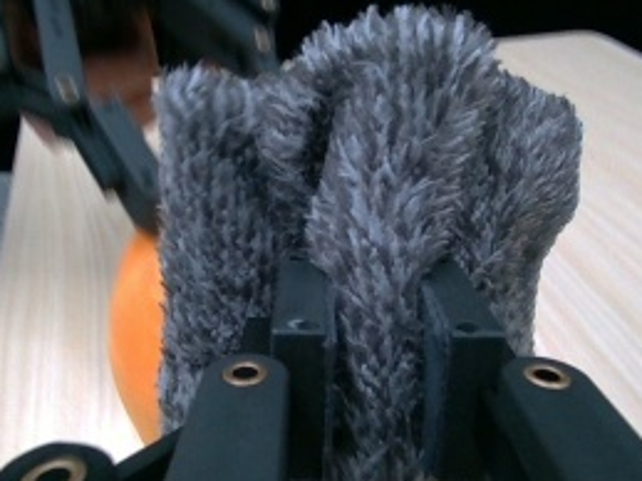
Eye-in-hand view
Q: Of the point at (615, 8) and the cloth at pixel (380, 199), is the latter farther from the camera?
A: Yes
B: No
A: B
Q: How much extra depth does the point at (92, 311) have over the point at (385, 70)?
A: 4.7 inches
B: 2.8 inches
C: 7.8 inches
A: C
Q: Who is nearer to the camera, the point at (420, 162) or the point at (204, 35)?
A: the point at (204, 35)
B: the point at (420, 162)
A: B
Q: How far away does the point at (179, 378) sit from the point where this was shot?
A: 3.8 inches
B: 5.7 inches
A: A
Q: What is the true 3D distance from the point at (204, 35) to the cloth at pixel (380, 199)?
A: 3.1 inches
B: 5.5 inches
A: B
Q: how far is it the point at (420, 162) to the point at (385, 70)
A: 0.6 inches
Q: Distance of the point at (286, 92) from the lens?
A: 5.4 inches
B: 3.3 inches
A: B
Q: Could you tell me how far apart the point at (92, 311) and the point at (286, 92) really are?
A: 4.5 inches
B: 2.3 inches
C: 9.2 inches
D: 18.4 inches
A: C
